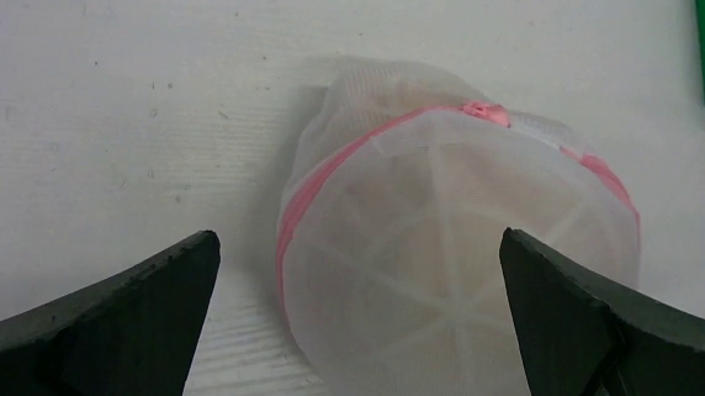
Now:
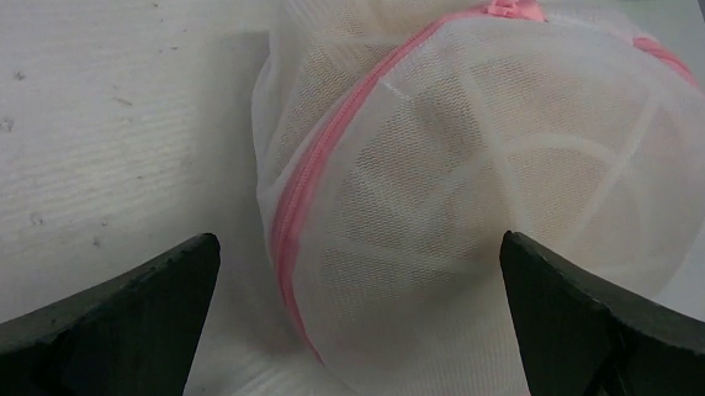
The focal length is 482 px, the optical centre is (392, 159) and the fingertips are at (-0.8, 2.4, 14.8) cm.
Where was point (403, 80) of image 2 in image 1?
[386, 143]
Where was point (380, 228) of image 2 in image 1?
[350, 242]
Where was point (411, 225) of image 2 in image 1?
[372, 246]
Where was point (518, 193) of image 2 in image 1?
[453, 243]
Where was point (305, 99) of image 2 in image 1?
[330, 140]
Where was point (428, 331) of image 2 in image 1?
[370, 333]
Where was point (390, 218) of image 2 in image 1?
[358, 237]
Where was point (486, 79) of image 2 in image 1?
[448, 157]
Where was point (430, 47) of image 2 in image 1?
[412, 125]
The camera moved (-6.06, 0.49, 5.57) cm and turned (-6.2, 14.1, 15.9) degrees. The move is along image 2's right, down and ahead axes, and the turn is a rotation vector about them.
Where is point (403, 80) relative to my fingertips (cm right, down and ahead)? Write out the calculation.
In image 1: (386, 143)
Lens distortion: small
Corrected for the turn = (386, 143) rotated by (6.2, -14.1, -15.9) degrees = (253, 109)
Parallax in x = 253 - 403 = -150 px
Pixels from centre = 253 - 392 = -139 px
Depth = (focal length · move right - pixels from centre · move ahead) / parallax = (482 · (-6.06) - (-139) · 5.57) / (-150) = (-2920.92 - (-774.23)) / (-150) = -2146.69 / (-150) = 14.3 cm
Right of the camera = (x - centre x) · depth / focal length = (403 - 392) · 14.3 / 482 = 0.3 cm
Down from the camera = (y - centre y) · depth / focal length = (80 - 159) · 14.3 / 482 = -2.3 cm
Offset = (right, down, depth) - fingertips = (0.3, -2.3, 14.3) - (-0.8, 2.4, 14.8) = (1.1, -4.7, -0.5) cm
Between the fingers? no
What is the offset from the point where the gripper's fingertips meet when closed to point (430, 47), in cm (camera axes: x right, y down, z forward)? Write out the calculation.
In image 1: (412, 125)
Lens distortion: small
Corrected for the turn = (412, 125) rotated by (6.2, -14.1, -15.9) degrees = (275, 83)
Parallax in x = 275 - 430 = -155 px
Pixels from centre = 275 - 392 = -117 px
Depth = (focal length · move right - pixels from centre · move ahead) / parallax = (482 · (-6.06) - (-117) · 5.57) / (-155) = (-2920.92 - (-651.69)) / (-155) = -2269.23 / (-155) = 14.6 cm
Right of the camera = (x - centre x) · depth / focal length = (430 - 392) · 14.6 / 482 = 1.2 cm
Down from the camera = (y - centre y) · depth / focal length = (47 - 159) · 14.6 / 482 = -3.4 cm
Offset = (right, down, depth) - fingertips = (1.2, -3.4, 14.6) - (-0.8, 2.4, 14.8) = (2.0, -5.8, -0.2) cm
Between the fingers? no
